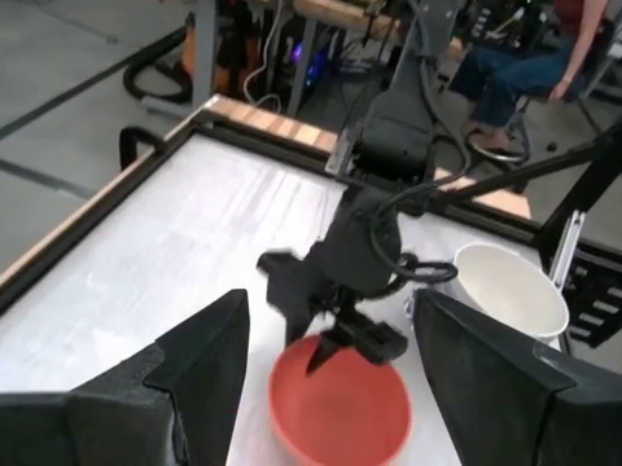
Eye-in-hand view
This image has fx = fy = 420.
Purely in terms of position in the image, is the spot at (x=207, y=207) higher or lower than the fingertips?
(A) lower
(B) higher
B

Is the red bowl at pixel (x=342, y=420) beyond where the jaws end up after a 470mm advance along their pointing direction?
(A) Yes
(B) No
B

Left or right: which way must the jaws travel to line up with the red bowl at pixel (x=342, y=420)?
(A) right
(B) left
A

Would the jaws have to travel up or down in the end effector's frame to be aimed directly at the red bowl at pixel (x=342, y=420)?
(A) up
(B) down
B

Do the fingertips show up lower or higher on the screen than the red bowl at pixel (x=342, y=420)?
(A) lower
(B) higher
B

